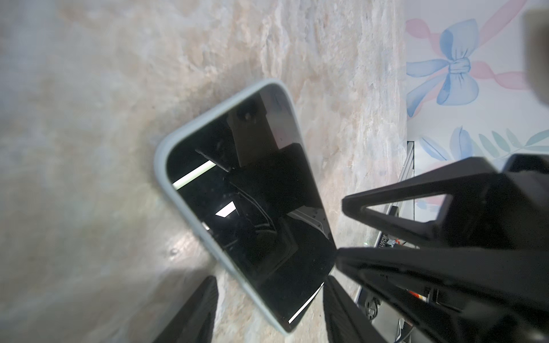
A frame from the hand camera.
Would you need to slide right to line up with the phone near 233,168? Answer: nope
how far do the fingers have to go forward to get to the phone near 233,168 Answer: Approx. 1.9 centimetres.
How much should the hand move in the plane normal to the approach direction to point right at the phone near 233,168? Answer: Left by 1.5 centimetres / up by 5.1 centimetres.
